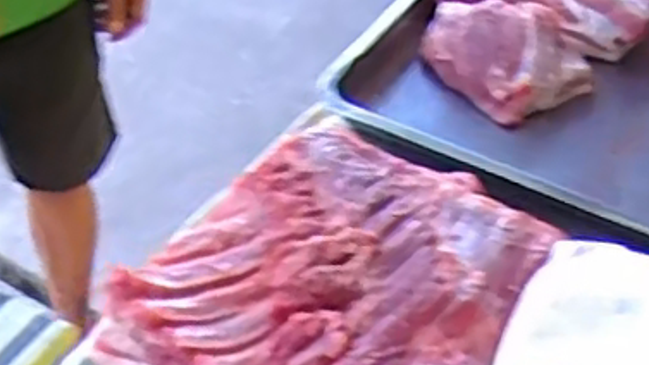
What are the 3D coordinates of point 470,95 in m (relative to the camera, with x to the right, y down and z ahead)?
(0.146, -0.086, 0.977)

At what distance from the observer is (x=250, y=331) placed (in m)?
0.725

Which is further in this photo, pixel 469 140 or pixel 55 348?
pixel 469 140

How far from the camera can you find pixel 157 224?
198.9 centimetres

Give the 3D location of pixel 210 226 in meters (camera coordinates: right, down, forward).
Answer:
(-0.090, 0.035, 0.800)

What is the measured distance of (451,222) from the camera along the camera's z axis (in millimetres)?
806

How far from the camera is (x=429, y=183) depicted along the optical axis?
0.842 meters

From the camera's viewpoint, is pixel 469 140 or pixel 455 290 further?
pixel 469 140

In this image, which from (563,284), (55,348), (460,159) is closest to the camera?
(563,284)

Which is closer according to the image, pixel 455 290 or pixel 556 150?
pixel 455 290

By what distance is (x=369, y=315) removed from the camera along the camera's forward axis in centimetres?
73.1

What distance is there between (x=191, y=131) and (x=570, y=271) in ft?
4.528

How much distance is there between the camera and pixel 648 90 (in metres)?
1.001

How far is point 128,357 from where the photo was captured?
0.741m

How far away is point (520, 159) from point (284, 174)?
0.220 meters

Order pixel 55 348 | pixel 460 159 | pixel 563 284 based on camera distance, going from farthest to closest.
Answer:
pixel 460 159
pixel 55 348
pixel 563 284

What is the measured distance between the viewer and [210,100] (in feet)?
6.795

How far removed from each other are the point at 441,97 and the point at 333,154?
0.568 feet

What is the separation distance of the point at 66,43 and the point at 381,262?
640mm

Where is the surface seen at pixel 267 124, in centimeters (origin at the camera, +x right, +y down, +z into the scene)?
(-12.0, -12.3, 214.1)

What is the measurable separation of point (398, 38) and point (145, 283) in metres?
0.399

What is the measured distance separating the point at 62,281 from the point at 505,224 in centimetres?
88.6

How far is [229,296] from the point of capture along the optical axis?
29.48 inches
